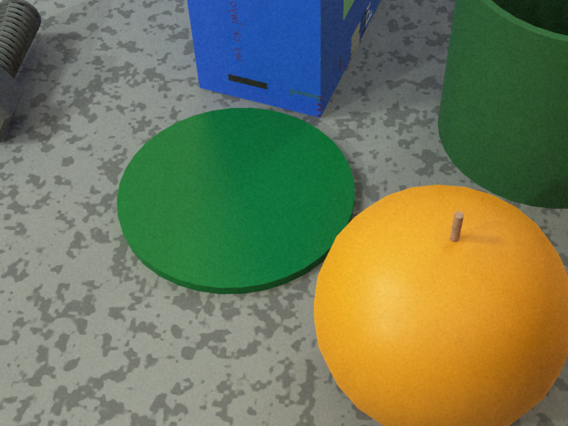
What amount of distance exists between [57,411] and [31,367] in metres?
0.020

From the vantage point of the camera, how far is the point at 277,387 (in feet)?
0.943

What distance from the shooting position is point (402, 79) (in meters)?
0.382

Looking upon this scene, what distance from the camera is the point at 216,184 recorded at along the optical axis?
34.0 centimetres

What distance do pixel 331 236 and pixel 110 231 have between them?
0.085m

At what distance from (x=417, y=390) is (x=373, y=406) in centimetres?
1.9

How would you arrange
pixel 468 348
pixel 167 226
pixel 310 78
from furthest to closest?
1. pixel 310 78
2. pixel 167 226
3. pixel 468 348

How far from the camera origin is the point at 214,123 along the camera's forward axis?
362 millimetres

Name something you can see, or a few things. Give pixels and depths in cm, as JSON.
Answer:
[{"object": "coaster", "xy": [235, 200], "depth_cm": 33.5}]

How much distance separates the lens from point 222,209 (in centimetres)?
33.2

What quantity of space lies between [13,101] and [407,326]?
0.206m

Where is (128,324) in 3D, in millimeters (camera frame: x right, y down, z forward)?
(-55, 39, 305)

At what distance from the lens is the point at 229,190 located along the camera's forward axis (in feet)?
1.109

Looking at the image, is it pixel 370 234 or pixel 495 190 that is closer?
pixel 370 234

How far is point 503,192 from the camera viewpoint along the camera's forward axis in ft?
1.098

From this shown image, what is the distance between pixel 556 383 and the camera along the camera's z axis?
0.936ft

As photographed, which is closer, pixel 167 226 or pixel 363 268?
pixel 363 268

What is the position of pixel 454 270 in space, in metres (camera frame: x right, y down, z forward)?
(0.045, 0.015, 0.230)
